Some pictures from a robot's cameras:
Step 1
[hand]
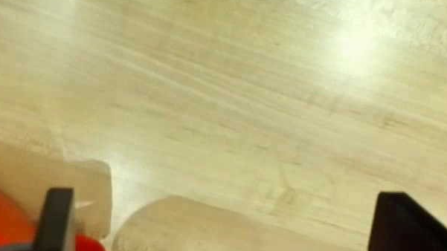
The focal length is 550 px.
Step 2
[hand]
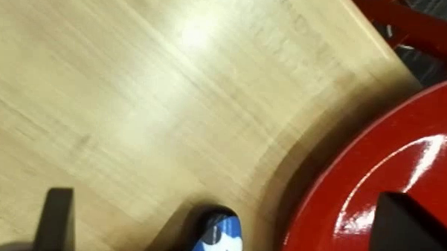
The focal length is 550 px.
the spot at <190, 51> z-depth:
12.2 inches.
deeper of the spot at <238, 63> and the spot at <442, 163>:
The spot at <442, 163>.
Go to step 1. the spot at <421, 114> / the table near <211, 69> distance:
4.9 inches.
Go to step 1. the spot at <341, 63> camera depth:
12.5 inches.
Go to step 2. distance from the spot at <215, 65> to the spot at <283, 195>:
4.3 inches.
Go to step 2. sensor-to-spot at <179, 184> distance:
13.5 inches.
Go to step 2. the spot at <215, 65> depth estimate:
12.6 inches.
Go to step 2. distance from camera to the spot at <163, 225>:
13.8 inches.
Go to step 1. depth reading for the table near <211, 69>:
12.1 inches.
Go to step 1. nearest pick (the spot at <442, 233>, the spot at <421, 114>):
The spot at <442, 233>.
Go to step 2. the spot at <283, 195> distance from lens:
14.8 inches.
